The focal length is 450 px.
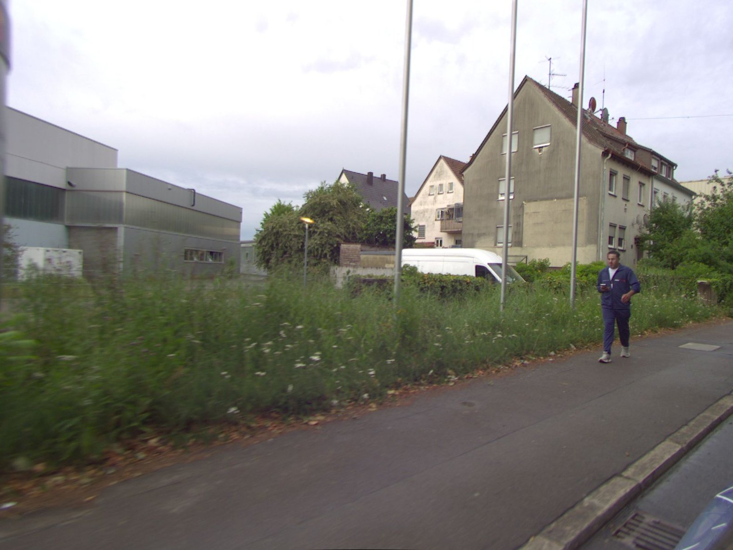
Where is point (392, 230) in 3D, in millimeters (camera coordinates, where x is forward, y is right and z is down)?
(33031, 1862, -3118)

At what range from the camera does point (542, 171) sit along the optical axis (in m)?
27.5

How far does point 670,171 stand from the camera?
108 ft

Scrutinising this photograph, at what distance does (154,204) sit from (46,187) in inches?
327

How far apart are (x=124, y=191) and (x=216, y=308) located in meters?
38.2

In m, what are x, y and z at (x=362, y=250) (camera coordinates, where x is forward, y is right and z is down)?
(30.46, -0.26, -1.54)

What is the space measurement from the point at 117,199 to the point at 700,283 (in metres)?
39.8

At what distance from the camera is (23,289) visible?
431 centimetres

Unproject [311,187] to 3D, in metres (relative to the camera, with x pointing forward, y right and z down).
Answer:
(36.53, -4.45, -6.76)

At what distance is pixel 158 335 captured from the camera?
424 centimetres

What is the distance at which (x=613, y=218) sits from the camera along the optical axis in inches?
983

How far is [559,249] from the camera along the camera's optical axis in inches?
1007

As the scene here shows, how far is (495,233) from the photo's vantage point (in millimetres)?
28799

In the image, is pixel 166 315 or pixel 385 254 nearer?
pixel 166 315

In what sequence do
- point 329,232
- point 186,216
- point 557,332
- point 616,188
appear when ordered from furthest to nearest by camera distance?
1. point 186,216
2. point 329,232
3. point 616,188
4. point 557,332

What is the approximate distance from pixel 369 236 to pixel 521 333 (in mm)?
28087

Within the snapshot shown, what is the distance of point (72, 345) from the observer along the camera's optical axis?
13.8 ft

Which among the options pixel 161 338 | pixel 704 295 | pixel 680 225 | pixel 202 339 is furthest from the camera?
pixel 680 225

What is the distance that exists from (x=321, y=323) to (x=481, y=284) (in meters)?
7.33

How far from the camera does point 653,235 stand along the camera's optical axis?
24.6 metres

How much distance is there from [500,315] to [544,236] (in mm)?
19997

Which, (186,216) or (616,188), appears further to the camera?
(186,216)
